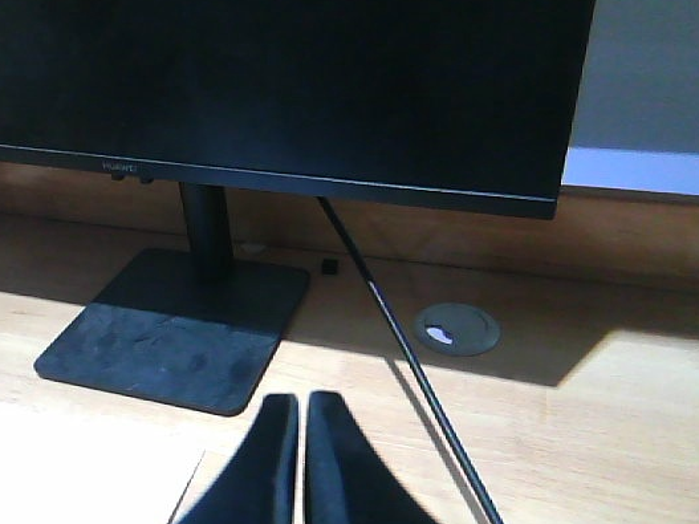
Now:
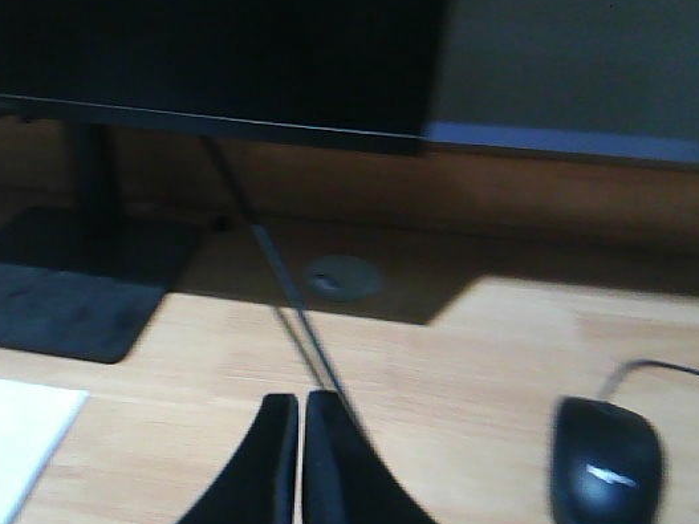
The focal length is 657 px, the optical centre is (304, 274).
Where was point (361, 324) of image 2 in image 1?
[482, 383]
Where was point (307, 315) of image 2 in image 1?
[422, 370]
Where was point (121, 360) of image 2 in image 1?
[238, 413]
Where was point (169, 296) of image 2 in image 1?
[282, 345]
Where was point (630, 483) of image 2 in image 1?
out of view
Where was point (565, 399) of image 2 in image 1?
out of view
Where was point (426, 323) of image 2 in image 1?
[554, 384]
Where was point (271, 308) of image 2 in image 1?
[384, 361]
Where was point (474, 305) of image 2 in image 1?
[607, 365]
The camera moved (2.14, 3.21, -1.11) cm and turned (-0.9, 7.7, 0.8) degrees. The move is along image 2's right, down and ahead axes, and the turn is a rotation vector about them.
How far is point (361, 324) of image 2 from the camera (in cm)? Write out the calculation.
Same point in image 1: (482, 383)
Lens distortion: small
Corrected for the turn = (482, 383) rotated by (0.9, -7.7, -0.8) degrees = (391, 368)
Parallax in y = 368 - 324 = 44 px
Pixels from centre = 368 - 274 = 94 px
Depth = (focal length * move down - pixels from centre * move ahead) / parallax = (657 * 3.21 - 94 * (-1.11)) / 44 = (2108.97 - (-104.34)) / 44 = 2213.31 / 44 = 50.3 cm
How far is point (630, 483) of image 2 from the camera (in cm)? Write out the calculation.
Same point in image 1: out of view, so can't triangulate
Depth by eye ~ 35.3 cm
